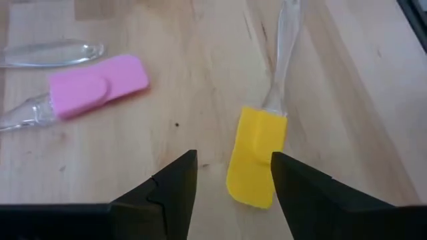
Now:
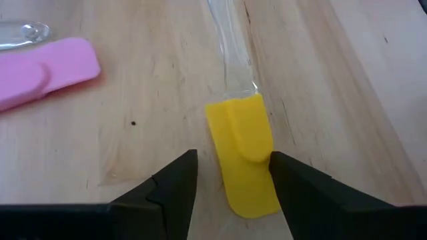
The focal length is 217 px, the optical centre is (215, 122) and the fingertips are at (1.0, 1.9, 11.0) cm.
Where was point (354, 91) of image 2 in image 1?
[354, 99]
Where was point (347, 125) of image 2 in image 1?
[348, 127]
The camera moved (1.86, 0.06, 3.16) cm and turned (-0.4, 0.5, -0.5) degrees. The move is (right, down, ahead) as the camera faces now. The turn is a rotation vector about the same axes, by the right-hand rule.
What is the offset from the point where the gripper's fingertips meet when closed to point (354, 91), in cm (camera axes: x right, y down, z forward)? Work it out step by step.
In image 1: (354, 99)
Lens distortion: small
Corrected for the turn = (354, 99) rotated by (0.4, -0.5, 0.5) degrees = (352, 99)
Disparity in y = 99 − 91 = 8 px, too small to triangulate
Depth by eye ≈ 12.0 cm
Right of the camera = (x − centre x) × depth ÷ focal length = (354 − 215) × 12.0 ÷ 217 = 7.7 cm
Down from the camera = (y − centre y) × depth ÷ focal length = (91 − 122) × 12.0 ÷ 217 = -1.7 cm
From the fingertips = (right, down, depth) − fingertips = (7.7, -1.7, 12.0) − (1.0, 1.9, 11.0) = (6.7, -3.6, 1.0) cm
Between the fingers? no
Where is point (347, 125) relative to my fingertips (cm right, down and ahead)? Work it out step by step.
In image 1: (348, 127)
Lens distortion: small
Corrected for the turn = (348, 127) rotated by (0.4, -0.5, 0.5) degrees = (345, 127)
Disparity in x = 345 − 347 = -2 px, too small to triangulate
Depth by eye ≈ 11.4 cm
Right of the camera = (x − centre x) × depth ÷ focal length = (347 − 215) × 11.4 ÷ 217 = 6.9 cm
Down from the camera = (y − centre y) × depth ÷ focal length = (125 − 122) × 11.4 ÷ 217 = 0.2 cm
From the fingertips = (right, down, depth) − fingertips = (6.9, 0.2, 11.4) − (1.0, 1.9, 11.0) = (5.9, -1.7, 0.4) cm
Between the fingers? no
